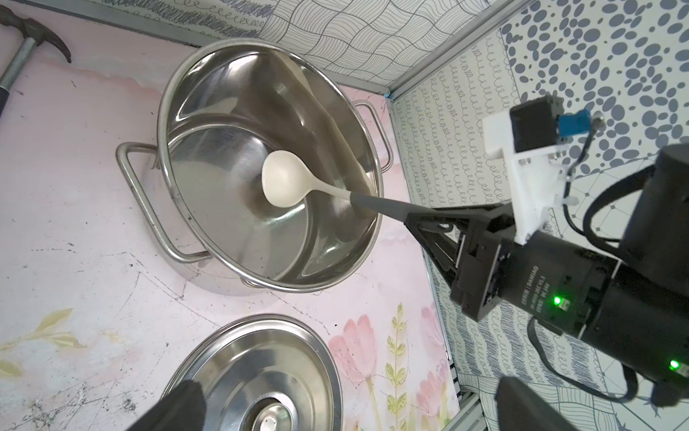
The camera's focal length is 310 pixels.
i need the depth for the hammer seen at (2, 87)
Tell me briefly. It's about 31.9 cm away.
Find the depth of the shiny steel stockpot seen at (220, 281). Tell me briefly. The camera is 41.1 cm from the shiny steel stockpot seen at (220, 281).
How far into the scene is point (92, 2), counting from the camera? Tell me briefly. It's about 41.6 cm away.
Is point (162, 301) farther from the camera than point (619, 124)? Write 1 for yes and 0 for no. 0
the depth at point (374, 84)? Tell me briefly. Maybe 77.6 cm.
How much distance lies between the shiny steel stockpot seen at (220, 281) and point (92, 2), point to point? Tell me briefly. About 38.5 cm.
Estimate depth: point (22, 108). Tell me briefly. Maybe 33.4 cm.
